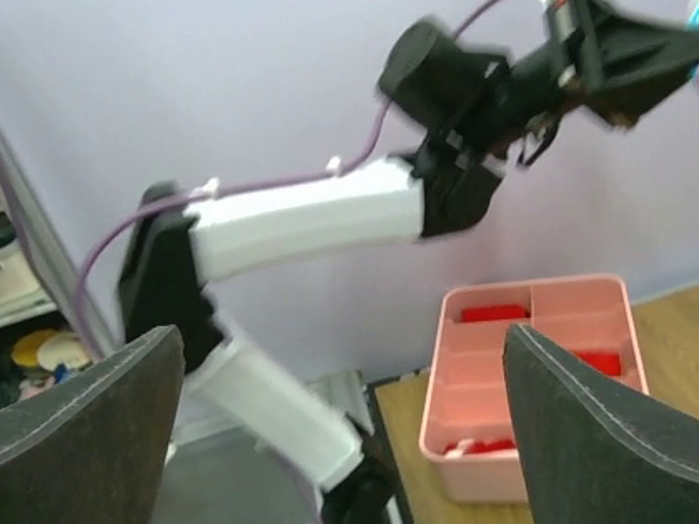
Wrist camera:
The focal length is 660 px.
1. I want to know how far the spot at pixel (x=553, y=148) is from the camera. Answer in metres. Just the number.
0.83
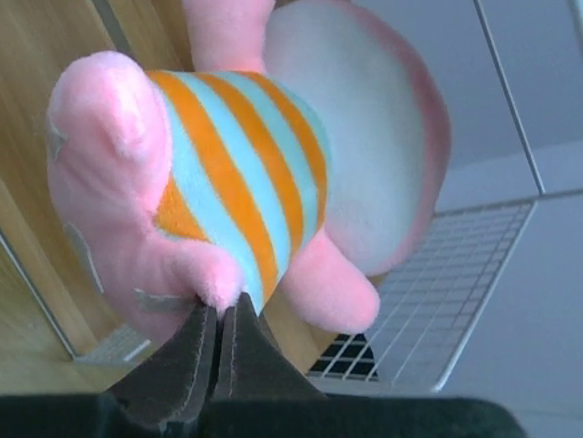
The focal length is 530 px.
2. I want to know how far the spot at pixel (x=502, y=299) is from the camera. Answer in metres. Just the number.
0.65
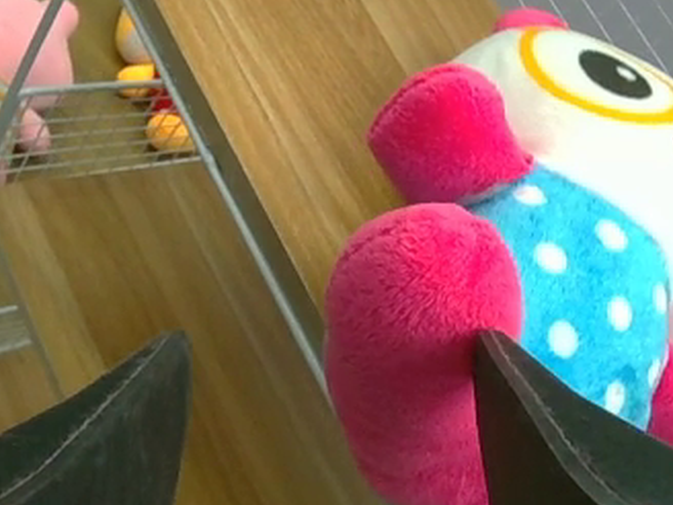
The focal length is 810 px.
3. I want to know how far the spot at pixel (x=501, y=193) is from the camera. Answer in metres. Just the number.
0.19
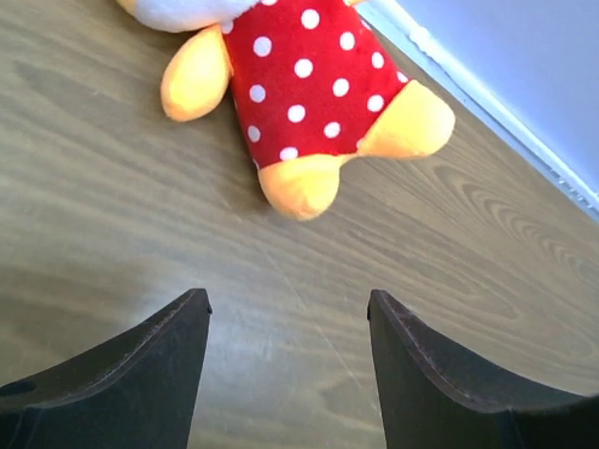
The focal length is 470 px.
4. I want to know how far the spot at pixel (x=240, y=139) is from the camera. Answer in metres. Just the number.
0.25
